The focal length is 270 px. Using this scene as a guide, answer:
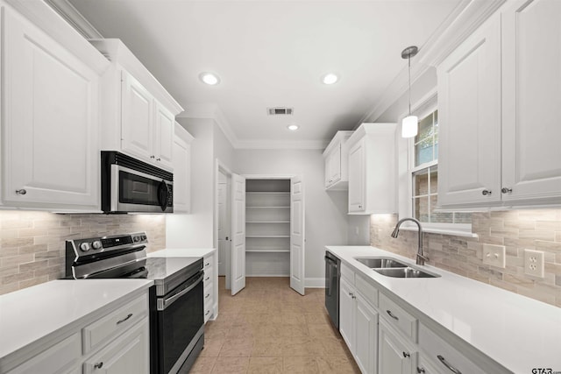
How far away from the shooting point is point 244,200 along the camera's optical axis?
4.86m

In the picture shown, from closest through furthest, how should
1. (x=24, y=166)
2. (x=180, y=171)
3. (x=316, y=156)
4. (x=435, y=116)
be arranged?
(x=24, y=166) < (x=435, y=116) < (x=180, y=171) < (x=316, y=156)

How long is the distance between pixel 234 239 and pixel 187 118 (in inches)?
78.6

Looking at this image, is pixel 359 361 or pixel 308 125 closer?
pixel 359 361

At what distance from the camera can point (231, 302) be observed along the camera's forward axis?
4.08 meters

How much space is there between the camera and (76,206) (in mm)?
1482

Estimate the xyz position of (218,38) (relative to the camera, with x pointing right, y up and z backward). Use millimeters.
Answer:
(-469, 1124, -2074)

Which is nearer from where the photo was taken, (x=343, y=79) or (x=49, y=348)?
(x=49, y=348)

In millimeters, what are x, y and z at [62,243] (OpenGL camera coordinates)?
(-1413, -364, -1774)

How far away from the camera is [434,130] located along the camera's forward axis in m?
2.44

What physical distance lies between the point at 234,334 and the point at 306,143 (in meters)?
3.35

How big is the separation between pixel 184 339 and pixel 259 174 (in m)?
3.31

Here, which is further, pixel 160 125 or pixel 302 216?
pixel 302 216

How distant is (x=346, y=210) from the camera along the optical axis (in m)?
5.09

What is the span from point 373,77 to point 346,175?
1.43m

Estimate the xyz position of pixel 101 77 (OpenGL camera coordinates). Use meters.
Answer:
(-1.12, 0.68, -1.70)

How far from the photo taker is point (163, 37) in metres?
2.06

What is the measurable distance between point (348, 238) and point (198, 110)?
331 cm

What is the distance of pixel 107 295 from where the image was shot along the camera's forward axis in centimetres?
140

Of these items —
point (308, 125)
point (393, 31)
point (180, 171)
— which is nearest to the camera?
point (393, 31)

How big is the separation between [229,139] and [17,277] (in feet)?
11.2

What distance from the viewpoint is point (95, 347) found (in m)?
1.22

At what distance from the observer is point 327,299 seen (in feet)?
11.4
